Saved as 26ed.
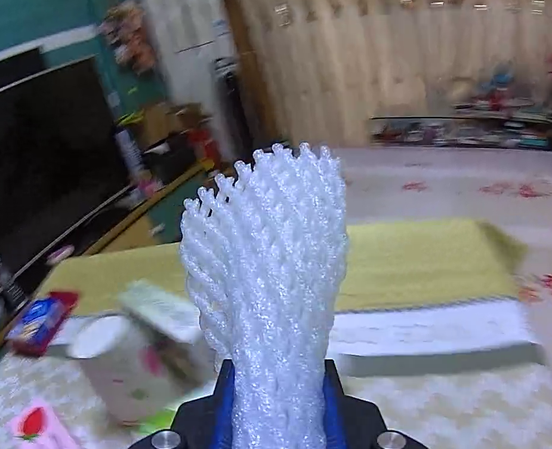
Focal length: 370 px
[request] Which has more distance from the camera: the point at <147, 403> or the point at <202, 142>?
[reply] the point at <202, 142>
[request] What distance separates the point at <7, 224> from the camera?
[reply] 1.42m
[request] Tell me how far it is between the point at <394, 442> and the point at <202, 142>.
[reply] 2.45m
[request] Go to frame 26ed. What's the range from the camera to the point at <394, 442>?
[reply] 0.07m
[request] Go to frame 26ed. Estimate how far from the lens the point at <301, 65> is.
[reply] 2.68m
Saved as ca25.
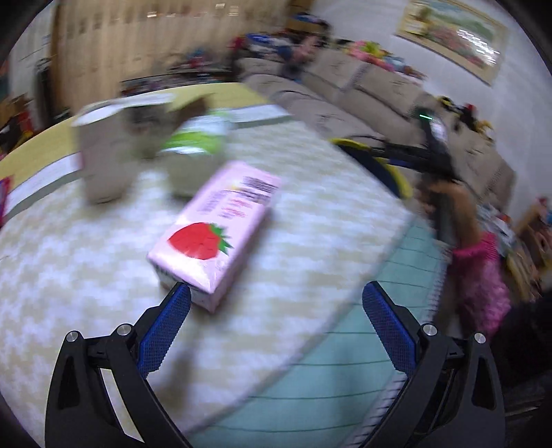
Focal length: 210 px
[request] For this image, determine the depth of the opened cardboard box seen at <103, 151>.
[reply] 0.14m
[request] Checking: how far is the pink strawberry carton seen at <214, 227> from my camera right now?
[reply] 0.13m
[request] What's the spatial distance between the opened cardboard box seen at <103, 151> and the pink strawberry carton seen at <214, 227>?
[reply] 0.13m
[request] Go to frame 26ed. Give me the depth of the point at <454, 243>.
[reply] 0.36m
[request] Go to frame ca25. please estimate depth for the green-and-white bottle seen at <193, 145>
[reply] 0.17m
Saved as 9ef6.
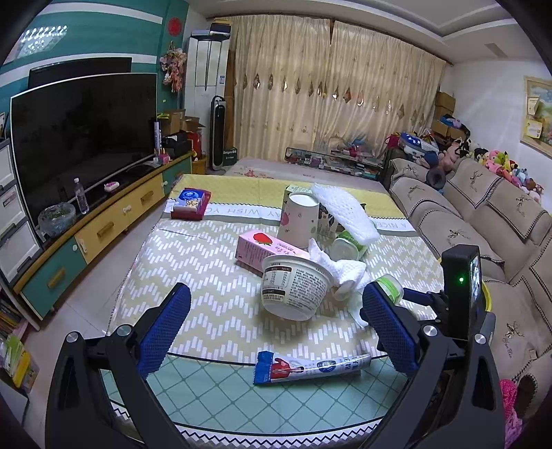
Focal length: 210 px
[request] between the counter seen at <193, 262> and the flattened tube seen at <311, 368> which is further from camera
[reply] the counter
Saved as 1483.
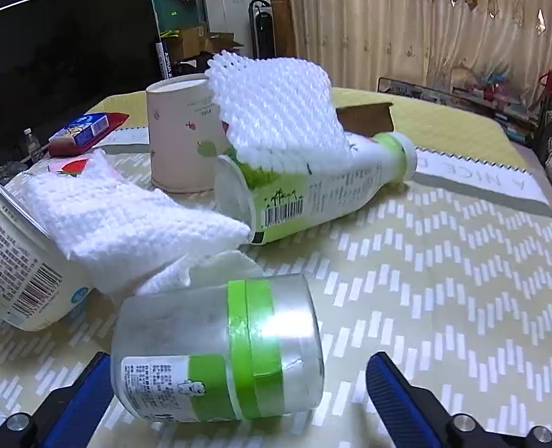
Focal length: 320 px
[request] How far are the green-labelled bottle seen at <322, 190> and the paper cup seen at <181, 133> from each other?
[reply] 0.12m
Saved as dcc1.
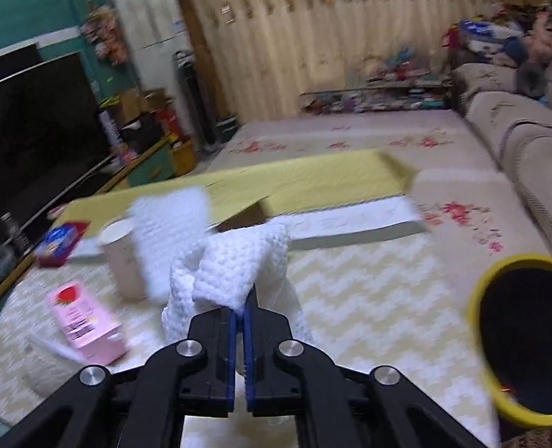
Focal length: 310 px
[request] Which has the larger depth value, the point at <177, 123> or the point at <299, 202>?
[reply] the point at <177, 123>
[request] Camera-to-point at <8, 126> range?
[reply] 1.19m
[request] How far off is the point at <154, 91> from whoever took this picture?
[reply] 2.20m
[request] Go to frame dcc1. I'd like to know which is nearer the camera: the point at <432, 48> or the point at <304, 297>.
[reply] the point at <304, 297>
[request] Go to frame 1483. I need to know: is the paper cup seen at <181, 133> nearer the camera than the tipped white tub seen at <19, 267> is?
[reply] no
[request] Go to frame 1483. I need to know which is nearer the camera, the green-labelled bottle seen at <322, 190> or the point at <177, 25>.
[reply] the green-labelled bottle seen at <322, 190>
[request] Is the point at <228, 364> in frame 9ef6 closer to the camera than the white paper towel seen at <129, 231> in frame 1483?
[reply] no
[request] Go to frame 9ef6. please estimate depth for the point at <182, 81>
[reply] 1.90m
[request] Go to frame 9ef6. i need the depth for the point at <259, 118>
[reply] 2.68m
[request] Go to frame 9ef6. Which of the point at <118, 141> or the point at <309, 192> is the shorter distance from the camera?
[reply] the point at <309, 192>
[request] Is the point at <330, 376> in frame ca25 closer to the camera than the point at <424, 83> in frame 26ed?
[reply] yes
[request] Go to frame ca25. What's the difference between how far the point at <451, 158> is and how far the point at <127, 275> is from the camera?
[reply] 0.09m
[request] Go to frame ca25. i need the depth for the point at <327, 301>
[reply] 0.17m
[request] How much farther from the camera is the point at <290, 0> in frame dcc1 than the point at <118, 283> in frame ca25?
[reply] 2.09m
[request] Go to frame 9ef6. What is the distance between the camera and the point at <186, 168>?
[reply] 2.07m
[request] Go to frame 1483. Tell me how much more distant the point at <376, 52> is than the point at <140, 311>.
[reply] 2.28m
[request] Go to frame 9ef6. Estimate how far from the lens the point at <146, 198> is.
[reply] 1.54m
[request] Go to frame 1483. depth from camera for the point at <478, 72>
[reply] 2.07m
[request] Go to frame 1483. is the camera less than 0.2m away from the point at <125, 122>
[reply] no
